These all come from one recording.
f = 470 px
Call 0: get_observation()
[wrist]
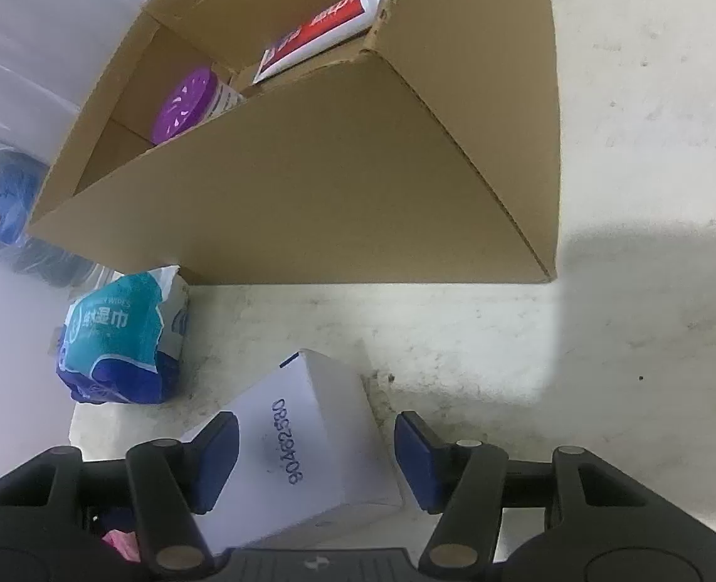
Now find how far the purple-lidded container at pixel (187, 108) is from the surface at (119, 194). Straight line: 14.3 centimeters.
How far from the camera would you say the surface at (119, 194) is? Depth: 16.7 centimeters.
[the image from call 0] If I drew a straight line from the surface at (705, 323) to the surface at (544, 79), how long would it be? Estimated: 10.5 centimeters.
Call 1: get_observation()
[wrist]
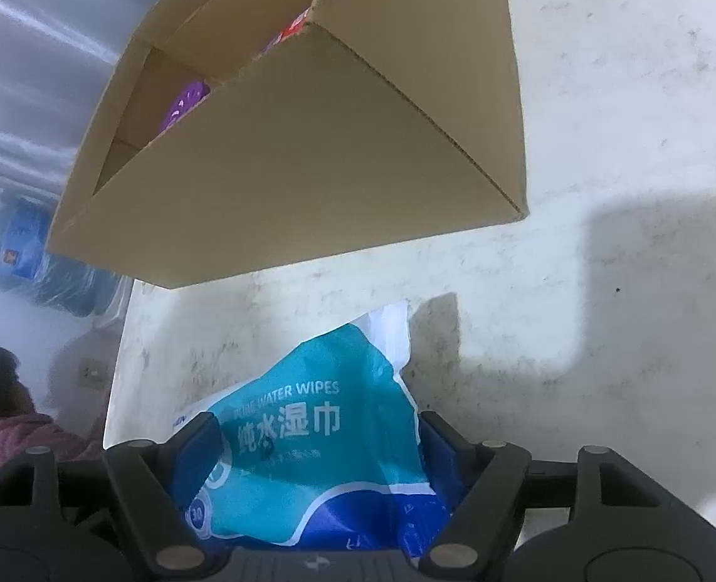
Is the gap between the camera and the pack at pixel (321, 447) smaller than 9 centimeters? no
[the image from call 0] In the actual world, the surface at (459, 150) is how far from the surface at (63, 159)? 30.8 centimeters
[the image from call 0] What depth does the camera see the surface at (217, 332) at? Somewhere near 25.5 centimeters.
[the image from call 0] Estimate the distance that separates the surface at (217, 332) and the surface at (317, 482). Roughly 15.2 centimeters in a straight line.
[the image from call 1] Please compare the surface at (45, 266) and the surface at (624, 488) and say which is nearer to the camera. The nearer one is the surface at (624, 488).
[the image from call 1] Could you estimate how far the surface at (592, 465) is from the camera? Maybe 7.9 centimeters.
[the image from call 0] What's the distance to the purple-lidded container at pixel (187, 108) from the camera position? Around 28.2 centimeters.
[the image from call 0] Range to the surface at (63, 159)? That's 28.7 centimeters.
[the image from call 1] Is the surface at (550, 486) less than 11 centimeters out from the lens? yes
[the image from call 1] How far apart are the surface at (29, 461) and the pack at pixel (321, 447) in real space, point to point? About 7.0 centimeters.
